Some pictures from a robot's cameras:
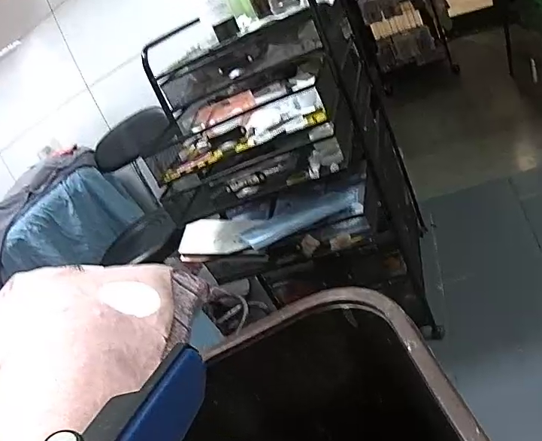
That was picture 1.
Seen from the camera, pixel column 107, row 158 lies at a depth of 1.4 metres.
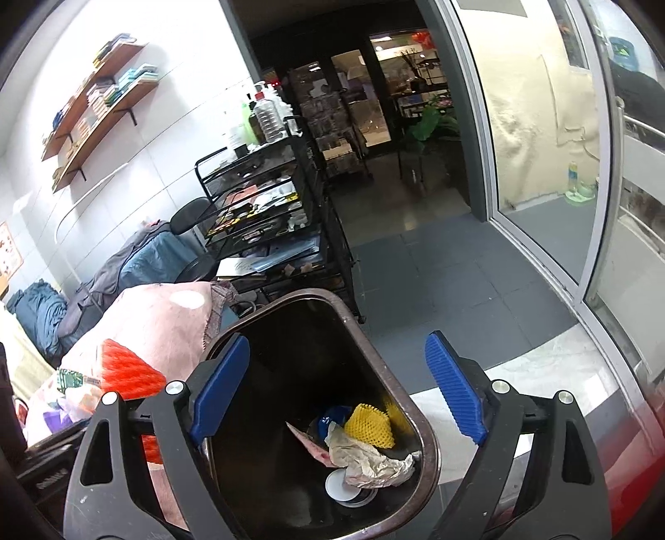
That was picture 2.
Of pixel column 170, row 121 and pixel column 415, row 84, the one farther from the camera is pixel column 415, row 84.
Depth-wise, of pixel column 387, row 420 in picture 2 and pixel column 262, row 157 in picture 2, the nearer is pixel column 387, row 420 in picture 2.
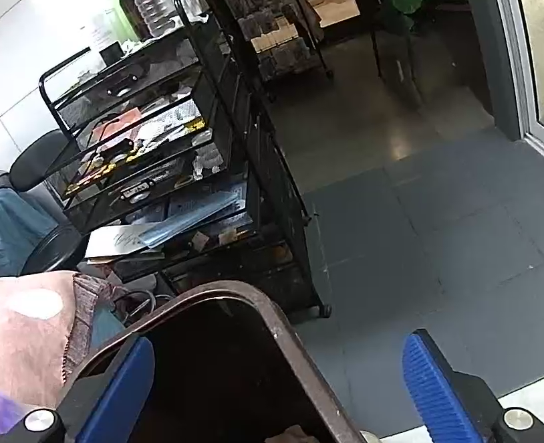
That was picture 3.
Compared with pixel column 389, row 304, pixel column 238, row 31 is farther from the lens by 2.0 metres.
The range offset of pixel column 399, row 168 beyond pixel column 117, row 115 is 0.8 metres.
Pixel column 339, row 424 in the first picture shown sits 0.4 metres from the camera.
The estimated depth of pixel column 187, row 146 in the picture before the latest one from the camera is 1.1 metres.
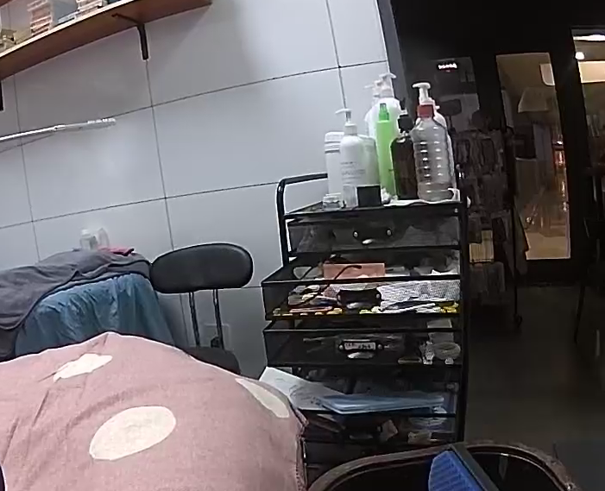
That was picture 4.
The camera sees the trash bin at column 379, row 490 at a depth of 0.4 metres.
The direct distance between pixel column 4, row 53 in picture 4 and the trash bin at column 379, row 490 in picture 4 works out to 1.8 metres.
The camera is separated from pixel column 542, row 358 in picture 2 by 0.7 metres.
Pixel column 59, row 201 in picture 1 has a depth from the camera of 1.2 metres.
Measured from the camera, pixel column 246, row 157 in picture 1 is 0.7 metres away.
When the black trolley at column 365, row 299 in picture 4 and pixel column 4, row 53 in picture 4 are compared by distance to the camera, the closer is the black trolley at column 365, row 299 in picture 4.
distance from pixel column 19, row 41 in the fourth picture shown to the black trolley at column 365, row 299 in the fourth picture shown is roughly 1.5 metres
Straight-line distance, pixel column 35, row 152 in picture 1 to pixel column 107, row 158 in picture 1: 0.5 metres.
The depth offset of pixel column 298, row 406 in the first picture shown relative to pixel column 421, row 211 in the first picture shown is -1.2 metres.
